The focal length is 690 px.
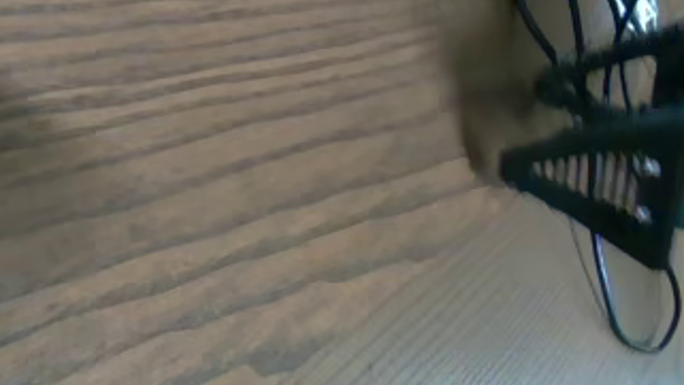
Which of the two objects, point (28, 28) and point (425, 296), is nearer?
point (28, 28)

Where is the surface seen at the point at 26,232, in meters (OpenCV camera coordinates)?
(-0.071, 0.009, 0.152)

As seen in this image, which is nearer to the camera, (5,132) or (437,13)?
(5,132)

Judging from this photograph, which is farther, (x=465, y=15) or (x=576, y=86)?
(x=576, y=86)

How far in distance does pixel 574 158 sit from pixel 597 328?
0.513 ft

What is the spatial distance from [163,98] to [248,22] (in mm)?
49

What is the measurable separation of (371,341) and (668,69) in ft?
0.714

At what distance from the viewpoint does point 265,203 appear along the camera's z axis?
21.3 centimetres

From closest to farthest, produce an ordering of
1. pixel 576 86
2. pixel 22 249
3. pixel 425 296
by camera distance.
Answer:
pixel 22 249 → pixel 425 296 → pixel 576 86

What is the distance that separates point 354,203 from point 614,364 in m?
0.252

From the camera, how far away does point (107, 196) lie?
0.171m

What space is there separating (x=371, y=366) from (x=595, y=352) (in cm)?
21.1

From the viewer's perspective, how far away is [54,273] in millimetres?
155

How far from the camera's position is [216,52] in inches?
8.33

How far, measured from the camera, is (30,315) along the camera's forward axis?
14.8 centimetres

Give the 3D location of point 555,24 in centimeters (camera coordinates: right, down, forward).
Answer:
(13.1, -10.3, 44.6)

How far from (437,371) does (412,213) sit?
63 mm

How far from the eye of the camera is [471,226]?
12.33 inches

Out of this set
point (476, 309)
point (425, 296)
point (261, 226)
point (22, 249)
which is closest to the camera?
point (22, 249)

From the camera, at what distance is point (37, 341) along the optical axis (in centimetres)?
14.8

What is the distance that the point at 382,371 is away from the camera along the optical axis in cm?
24.2

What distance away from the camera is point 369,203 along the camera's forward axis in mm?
257

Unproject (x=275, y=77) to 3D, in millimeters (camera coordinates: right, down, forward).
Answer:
(-22, -37, 231)
